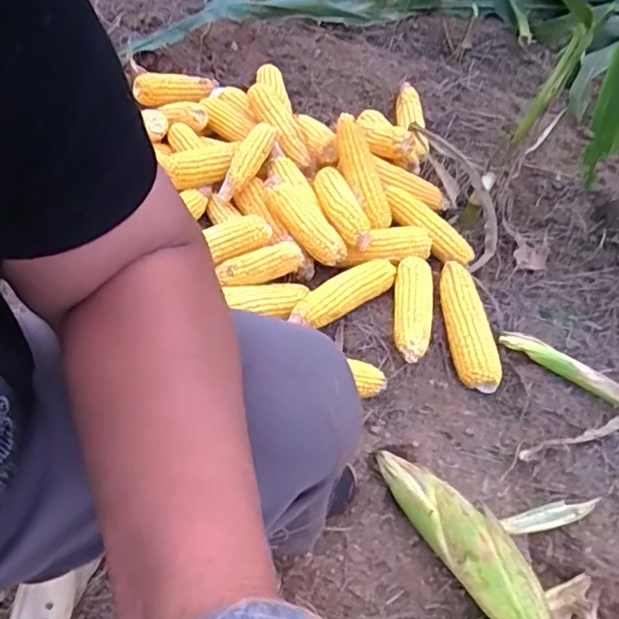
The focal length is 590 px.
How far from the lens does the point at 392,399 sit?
85.5 cm

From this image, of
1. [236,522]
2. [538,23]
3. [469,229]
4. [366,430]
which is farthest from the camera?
[538,23]

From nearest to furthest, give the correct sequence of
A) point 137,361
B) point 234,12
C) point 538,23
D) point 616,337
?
point 137,361 < point 616,337 < point 234,12 < point 538,23

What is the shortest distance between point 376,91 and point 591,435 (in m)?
0.813

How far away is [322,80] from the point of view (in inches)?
49.79

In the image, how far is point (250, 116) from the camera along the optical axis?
111.4 cm

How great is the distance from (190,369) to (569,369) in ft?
2.448

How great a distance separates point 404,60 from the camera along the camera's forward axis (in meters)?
1.405

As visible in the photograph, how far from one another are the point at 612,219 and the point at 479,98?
0.391 metres

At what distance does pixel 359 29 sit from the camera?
143.9 centimetres

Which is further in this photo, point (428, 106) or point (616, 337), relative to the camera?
point (428, 106)

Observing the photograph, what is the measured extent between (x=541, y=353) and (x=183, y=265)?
2.350 ft

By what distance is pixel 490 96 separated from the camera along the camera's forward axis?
4.261 ft

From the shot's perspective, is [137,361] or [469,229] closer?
[137,361]

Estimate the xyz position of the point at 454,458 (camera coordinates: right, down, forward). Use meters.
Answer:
(0.192, 0.197, 0.793)

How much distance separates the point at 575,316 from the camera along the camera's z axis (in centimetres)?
95.7

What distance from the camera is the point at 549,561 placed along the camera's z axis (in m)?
0.720

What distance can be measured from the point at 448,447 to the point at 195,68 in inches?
37.07

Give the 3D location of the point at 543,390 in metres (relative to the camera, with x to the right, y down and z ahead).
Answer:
(0.337, 0.117, 0.863)

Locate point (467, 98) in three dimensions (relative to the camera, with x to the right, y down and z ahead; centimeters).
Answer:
(33.9, -45.5, 127.0)

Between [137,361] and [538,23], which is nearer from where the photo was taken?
[137,361]

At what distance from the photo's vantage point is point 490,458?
79.4 cm

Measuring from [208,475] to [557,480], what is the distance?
0.683m
